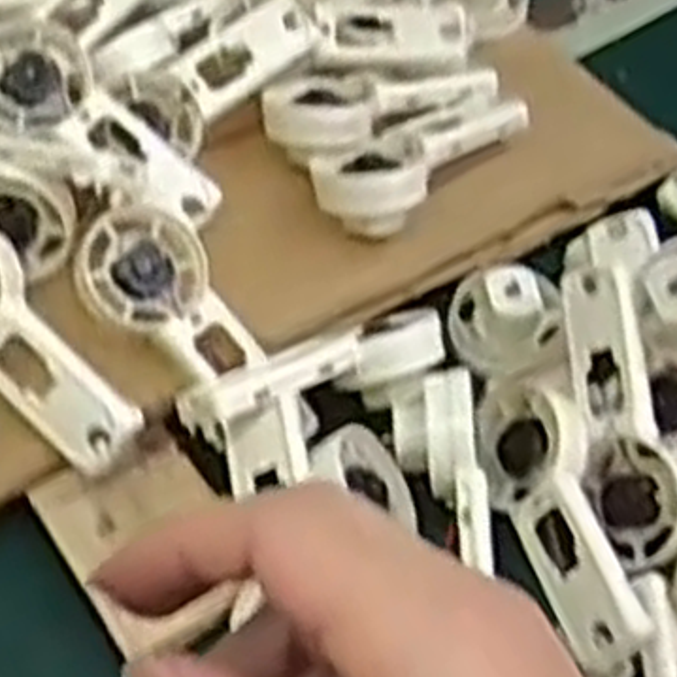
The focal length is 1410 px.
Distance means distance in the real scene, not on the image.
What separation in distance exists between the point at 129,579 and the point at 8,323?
0.498 feet

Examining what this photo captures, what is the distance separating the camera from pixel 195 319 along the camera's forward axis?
444 millimetres

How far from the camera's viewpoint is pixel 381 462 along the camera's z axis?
17.11 inches

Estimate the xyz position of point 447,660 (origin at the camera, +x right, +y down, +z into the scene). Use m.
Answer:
(0.020, 0.060, 0.265)

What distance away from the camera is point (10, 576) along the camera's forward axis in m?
0.424

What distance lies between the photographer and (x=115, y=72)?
1.600 ft

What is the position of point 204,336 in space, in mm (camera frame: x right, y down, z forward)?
(-42, -1, 443)

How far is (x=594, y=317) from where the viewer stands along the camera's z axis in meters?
0.437

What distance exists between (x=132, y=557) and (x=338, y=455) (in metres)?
0.128

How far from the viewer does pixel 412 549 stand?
11.33 inches

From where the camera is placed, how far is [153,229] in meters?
0.450

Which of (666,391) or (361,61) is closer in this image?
(666,391)

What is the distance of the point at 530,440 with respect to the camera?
1.432 feet

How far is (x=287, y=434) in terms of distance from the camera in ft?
1.367

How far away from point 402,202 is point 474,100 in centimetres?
6.6

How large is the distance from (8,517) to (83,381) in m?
0.049

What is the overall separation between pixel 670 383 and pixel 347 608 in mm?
207

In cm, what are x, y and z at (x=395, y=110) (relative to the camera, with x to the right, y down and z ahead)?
(2.0, -8.2, 50.1)

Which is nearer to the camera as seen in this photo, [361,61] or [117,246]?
[117,246]

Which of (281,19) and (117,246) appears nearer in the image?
(117,246)

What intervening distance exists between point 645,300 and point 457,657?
19.4cm
